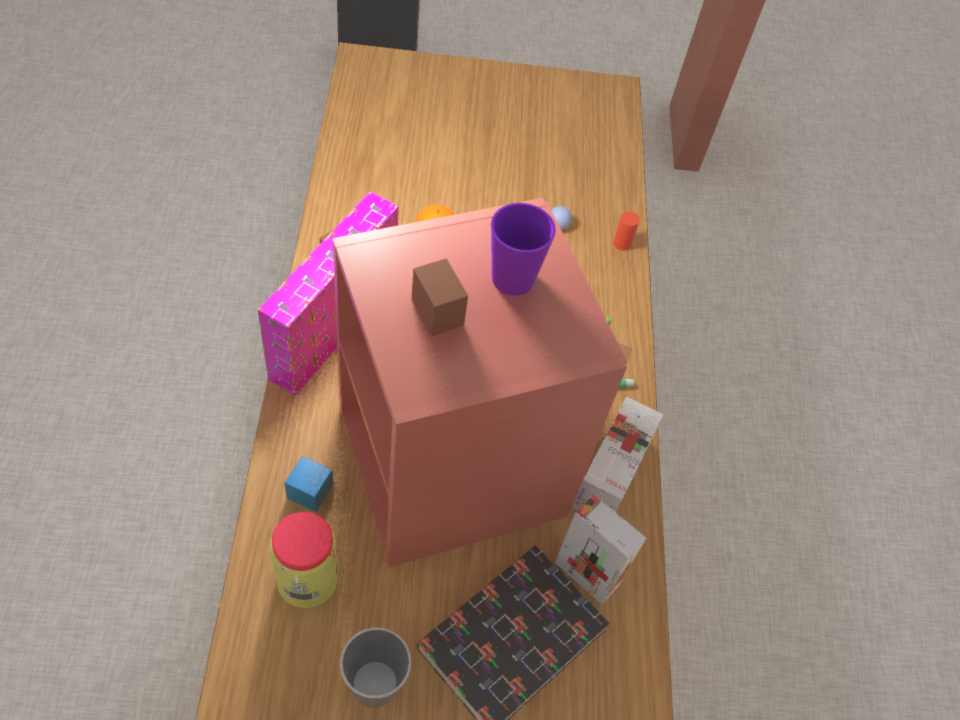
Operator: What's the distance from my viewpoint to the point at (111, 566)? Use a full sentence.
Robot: The distance from the camera to the point at (111, 566) is 206 cm.
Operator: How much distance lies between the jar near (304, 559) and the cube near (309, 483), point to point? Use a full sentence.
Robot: The vector from the jar near (304, 559) to the cube near (309, 483) has a length of 18 cm.
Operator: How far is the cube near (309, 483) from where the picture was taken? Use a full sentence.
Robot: The range from the camera to the cube near (309, 483) is 141 cm.
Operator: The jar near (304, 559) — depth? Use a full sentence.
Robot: The jar near (304, 559) is at a depth of 125 cm.
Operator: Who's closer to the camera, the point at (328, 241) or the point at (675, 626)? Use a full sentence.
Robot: Comparing the point at (328, 241) with the point at (675, 626), the nearer to the camera is the point at (328, 241).
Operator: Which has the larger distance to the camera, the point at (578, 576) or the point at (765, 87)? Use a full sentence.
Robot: Of the point at (578, 576) and the point at (765, 87), the one with the larger depth is the point at (765, 87).
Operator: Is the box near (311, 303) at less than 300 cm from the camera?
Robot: Yes
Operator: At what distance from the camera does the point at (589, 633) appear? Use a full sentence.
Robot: The image puts the point at (589, 633) at a depth of 135 cm.
